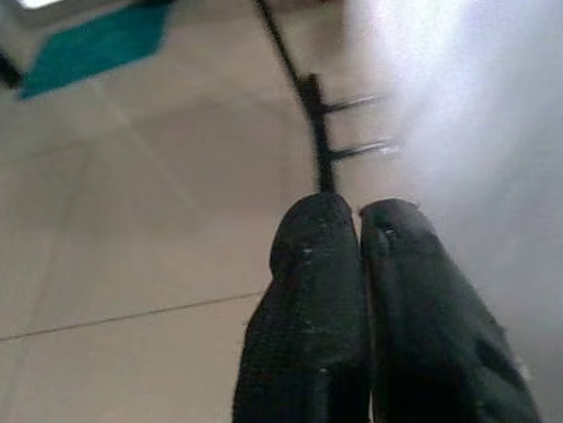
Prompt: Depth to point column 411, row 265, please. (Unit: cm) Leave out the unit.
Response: 6.8

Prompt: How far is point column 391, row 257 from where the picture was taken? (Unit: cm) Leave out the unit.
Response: 7.0

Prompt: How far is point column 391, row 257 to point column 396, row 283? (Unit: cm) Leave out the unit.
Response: 0.4

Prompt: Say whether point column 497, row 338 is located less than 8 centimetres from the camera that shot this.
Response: yes

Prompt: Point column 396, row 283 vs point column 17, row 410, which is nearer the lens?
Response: point column 396, row 283

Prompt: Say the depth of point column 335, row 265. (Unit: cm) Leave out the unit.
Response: 6.7

